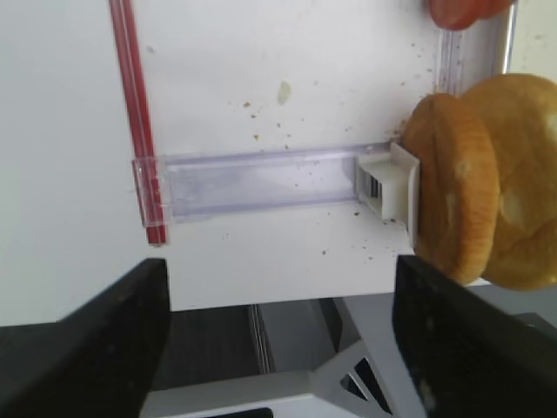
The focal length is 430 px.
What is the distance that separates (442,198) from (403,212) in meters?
0.030

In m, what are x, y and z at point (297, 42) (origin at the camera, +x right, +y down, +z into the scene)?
(0.009, -0.075, 0.220)

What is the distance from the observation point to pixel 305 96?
229mm

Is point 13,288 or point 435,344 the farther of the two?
point 13,288

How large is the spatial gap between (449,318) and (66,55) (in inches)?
8.21

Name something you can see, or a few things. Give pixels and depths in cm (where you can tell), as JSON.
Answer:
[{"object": "white plastic stop", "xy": [388, 186], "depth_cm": 20.3}, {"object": "clear plastic rail", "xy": [261, 179]}]

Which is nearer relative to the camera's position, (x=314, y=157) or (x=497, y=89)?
(x=497, y=89)

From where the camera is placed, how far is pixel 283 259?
26.2 centimetres

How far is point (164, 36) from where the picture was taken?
0.699 ft

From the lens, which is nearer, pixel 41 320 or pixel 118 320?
pixel 118 320

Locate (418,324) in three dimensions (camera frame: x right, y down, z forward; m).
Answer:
(0.033, 0.032, 0.103)

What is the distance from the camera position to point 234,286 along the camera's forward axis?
0.869 ft

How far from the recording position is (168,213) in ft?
0.801

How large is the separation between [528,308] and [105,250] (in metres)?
0.502

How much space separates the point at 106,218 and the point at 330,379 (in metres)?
0.197

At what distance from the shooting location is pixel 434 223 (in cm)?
18.4

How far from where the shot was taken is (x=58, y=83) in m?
0.216

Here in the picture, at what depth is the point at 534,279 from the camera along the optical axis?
7.13 inches
